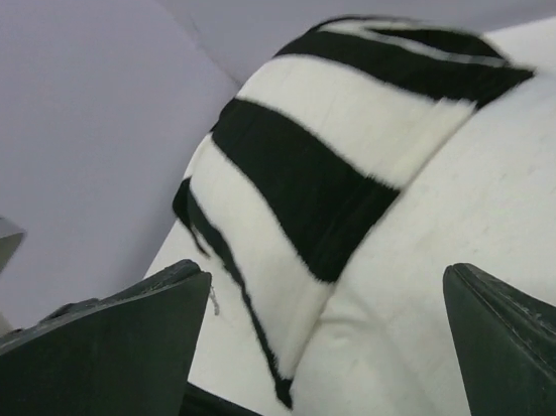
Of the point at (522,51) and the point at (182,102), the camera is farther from the point at (182,102).
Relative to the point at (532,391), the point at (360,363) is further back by 142 mm.
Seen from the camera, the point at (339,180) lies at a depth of 284 mm.
